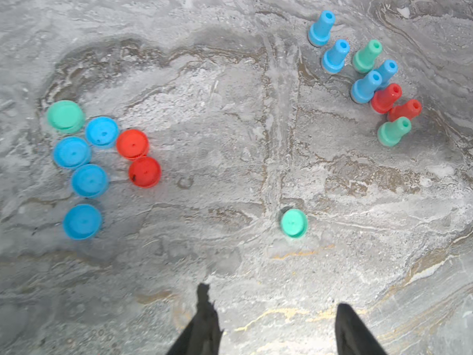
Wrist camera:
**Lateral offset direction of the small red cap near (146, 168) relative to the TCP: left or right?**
left

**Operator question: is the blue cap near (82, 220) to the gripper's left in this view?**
yes

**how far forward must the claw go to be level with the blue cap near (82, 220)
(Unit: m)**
0.111 m

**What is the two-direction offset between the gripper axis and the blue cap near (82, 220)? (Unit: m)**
left by 0.155 m and down by 0.044 m

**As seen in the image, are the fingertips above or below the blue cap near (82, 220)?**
below

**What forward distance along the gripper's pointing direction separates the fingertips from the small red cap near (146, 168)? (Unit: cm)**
14.6 cm

